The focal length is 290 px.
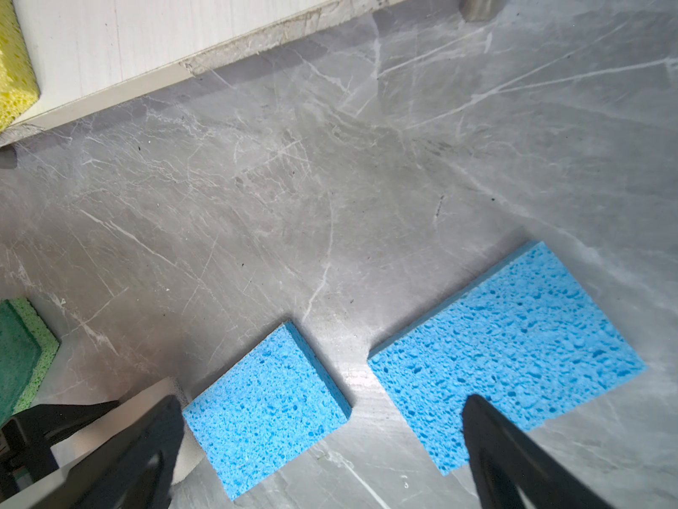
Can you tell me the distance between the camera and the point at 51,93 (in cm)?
18.2

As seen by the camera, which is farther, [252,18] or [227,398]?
[227,398]

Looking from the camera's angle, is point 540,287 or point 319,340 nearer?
point 540,287

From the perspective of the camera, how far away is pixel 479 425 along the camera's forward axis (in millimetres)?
90

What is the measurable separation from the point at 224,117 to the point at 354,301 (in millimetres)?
170

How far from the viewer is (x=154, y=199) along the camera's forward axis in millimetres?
243

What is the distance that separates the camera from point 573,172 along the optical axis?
0.563 feet

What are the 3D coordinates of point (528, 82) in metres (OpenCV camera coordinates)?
(0.112, -0.095, 0.174)

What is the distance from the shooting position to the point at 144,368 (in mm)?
254

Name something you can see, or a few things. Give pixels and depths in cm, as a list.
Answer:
- table (364, 198): 20.0 cm

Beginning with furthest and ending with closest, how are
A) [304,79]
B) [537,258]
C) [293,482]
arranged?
[293,482]
[304,79]
[537,258]

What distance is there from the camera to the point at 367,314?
0.204 metres

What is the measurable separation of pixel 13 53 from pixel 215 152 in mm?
137

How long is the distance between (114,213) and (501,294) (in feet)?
1.055

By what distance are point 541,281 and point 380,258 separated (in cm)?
9.1

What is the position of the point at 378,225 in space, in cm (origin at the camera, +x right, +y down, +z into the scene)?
(2.6, -1.9, 19.9)

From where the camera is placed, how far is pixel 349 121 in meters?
0.199

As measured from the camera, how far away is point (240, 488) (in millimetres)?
220
